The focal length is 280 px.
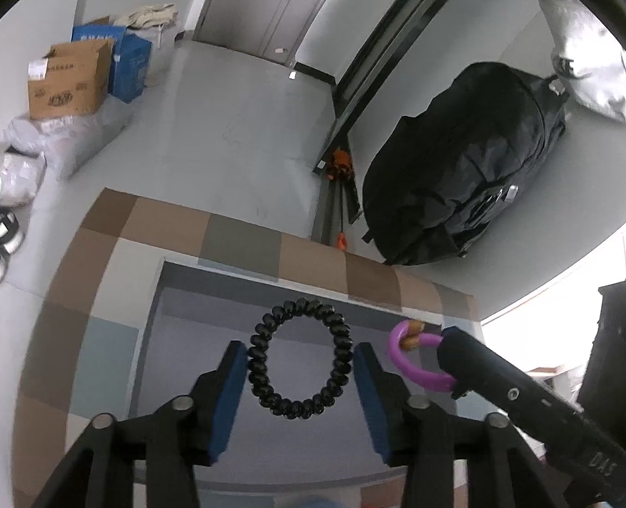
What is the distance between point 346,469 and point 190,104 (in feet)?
4.37

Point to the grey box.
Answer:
(208,466)

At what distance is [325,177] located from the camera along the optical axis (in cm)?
106.1

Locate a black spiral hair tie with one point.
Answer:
(299, 364)

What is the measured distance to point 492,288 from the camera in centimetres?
41.0

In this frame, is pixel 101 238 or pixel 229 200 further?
pixel 229 200

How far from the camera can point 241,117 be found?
1.13m

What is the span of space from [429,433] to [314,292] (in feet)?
0.55

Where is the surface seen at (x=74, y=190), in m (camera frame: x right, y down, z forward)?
(-0.671, -0.206, 0.567)

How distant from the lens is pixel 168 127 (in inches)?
34.73

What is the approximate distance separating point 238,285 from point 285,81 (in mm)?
1942

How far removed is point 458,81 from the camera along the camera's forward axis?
0.40 m

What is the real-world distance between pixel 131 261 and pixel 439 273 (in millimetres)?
543

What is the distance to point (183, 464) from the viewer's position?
4.6cm

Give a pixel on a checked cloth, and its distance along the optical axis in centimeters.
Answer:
[72,316], 12.0 centimeters

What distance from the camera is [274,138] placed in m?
1.13

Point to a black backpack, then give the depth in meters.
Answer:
(467,163), 0.355 meters

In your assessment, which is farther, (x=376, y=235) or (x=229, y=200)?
(x=229, y=200)

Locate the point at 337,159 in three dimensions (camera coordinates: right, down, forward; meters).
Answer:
(0.100, -0.380, 1.072)

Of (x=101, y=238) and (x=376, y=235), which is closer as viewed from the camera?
(x=101, y=238)

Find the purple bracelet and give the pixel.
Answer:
(413, 361)

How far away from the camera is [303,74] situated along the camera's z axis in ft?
6.34
